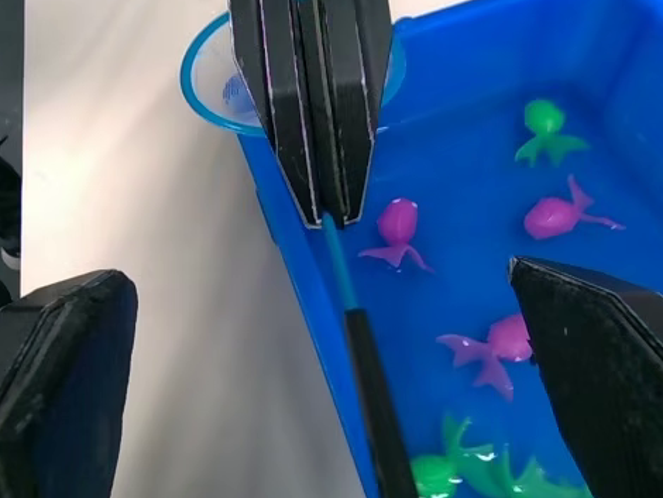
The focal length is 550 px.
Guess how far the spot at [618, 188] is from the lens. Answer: Depth: 10.7 inches.
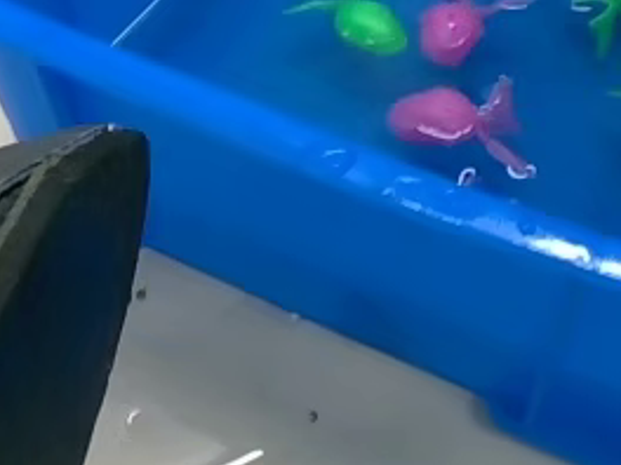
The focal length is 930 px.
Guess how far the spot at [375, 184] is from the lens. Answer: Depth: 6.2 inches.
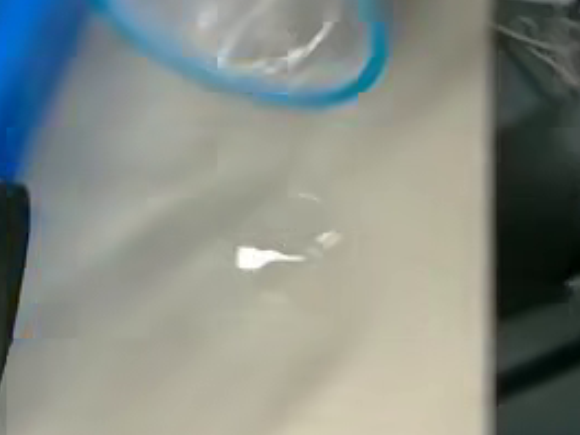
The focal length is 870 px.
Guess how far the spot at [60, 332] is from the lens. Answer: Depth: 9.4 inches.
